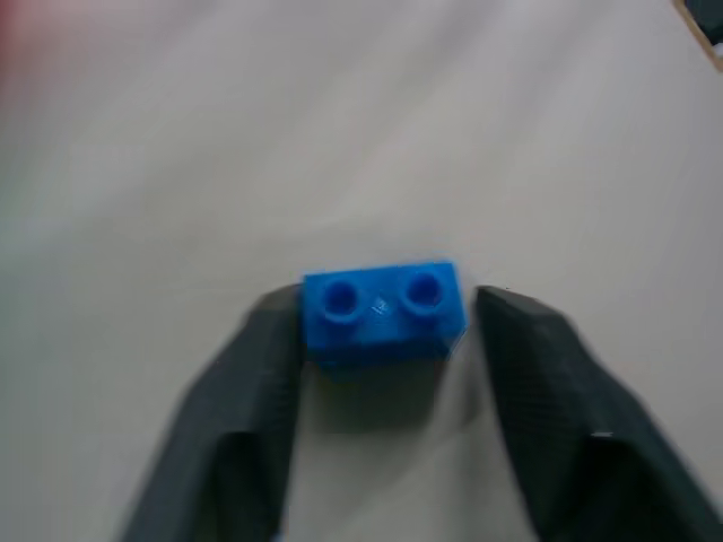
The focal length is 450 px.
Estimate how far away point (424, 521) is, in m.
0.087
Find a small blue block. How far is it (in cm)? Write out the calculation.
Pixel: (380, 315)
Opposite edges: (304, 323), (463, 307)
Apparent size = √((463 − 304)² + (323 − 307)²) = 160 px
Physical size ≈ 3.2 cm
Depth = focal length × physical size ÷ apparent size = 450 × 3.2 ÷ 160 = 9.0 cm
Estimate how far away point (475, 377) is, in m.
0.097
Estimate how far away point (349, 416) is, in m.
0.095
